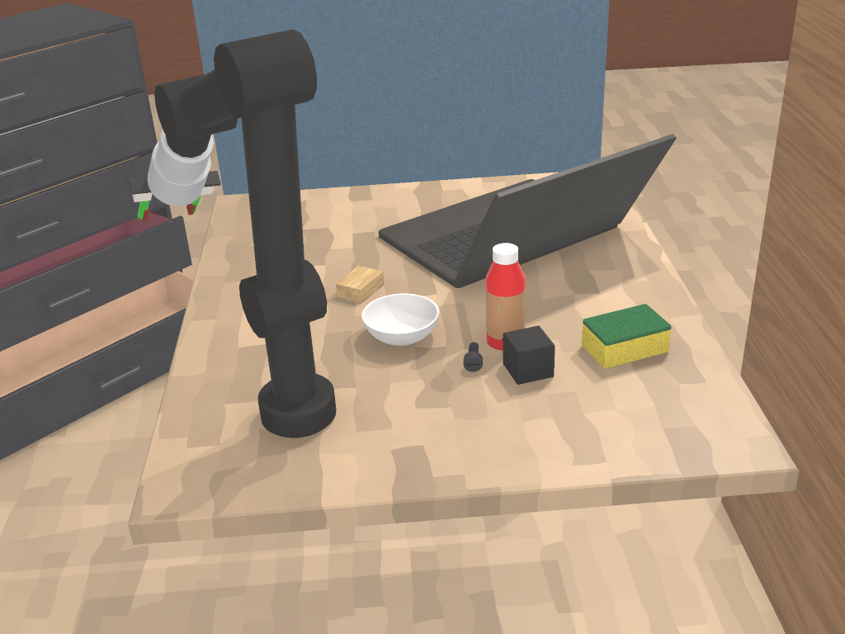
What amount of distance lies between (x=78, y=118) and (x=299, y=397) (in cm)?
164.1

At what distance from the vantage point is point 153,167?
116.1cm

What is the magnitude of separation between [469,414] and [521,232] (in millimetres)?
307

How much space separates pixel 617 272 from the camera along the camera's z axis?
1336 millimetres

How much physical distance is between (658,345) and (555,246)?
0.284 meters

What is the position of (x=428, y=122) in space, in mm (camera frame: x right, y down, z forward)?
(11, -343, 1720)

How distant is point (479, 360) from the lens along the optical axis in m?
1.137

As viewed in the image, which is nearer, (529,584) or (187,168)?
(187,168)

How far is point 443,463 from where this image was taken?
3.309 ft

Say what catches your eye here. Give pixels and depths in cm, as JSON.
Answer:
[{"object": "bowl", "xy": [400, 318], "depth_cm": 124.3}, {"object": "cube", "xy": [528, 355], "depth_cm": 110.3}]

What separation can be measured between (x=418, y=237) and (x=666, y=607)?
0.905 metres

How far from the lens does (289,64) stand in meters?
0.836

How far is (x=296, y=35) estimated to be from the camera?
2.786 ft

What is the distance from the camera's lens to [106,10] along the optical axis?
14.371 ft

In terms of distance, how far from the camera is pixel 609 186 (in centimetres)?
131.3

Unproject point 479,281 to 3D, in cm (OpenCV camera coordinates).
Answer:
(7.7, -4.9, 133.3)

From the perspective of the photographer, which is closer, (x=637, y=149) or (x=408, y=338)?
(x=408, y=338)

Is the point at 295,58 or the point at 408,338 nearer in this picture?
the point at 295,58
